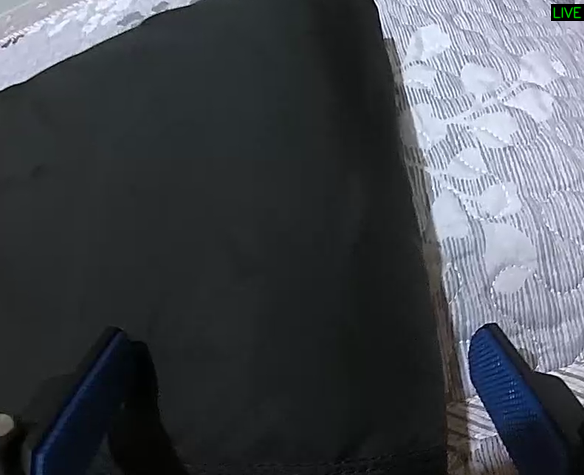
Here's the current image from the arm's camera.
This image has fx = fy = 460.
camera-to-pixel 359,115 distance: 151 millimeters
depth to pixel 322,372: 116 millimeters
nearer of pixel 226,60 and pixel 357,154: Pixel 357,154
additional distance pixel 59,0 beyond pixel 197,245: 368 millimeters
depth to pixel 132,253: 149 millimeters
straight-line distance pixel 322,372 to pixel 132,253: 76 millimeters
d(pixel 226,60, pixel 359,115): 60 millimeters
